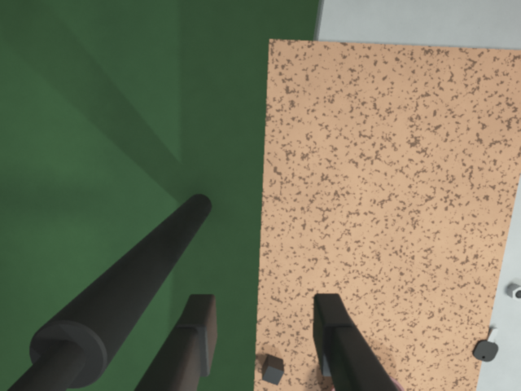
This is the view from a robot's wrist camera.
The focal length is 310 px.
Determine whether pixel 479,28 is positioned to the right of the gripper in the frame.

yes

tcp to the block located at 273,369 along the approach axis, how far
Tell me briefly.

Roughly 0.203 m ahead of the tips.

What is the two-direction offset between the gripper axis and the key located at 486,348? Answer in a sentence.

Jog 0.268 m to the right and 0.192 m down.

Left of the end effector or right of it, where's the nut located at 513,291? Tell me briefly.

From what I can see, right.

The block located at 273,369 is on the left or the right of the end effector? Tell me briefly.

Right!

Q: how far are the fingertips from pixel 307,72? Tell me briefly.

roughly 0.266 m

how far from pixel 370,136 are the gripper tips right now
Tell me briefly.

About 0.264 m.

